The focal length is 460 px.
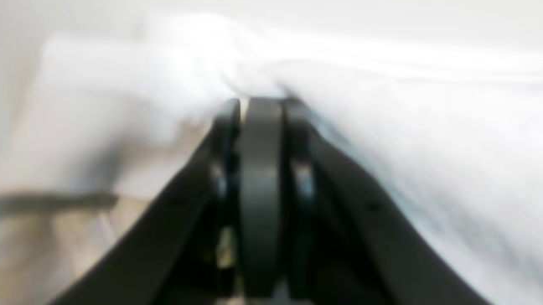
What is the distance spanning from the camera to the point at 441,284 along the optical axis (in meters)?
0.064

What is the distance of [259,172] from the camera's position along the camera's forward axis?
92mm

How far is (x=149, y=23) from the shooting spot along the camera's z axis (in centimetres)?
16.0

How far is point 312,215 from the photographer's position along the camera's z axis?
9.2 centimetres

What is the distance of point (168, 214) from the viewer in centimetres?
8.2

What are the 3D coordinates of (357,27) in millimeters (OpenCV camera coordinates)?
(26, -37, 139)

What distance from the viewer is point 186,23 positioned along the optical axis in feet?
0.506

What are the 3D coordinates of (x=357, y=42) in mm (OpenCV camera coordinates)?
(26, -33, 138)

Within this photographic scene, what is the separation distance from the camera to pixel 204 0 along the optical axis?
15.6 cm

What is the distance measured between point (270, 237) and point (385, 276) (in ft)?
0.106

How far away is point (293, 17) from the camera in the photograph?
0.145 meters

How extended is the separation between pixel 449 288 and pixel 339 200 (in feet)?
0.086

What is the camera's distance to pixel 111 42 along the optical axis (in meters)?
0.161

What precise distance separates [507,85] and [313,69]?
2.14 inches

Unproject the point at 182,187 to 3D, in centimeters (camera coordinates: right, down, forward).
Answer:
(-1.7, 0.7, 8.9)
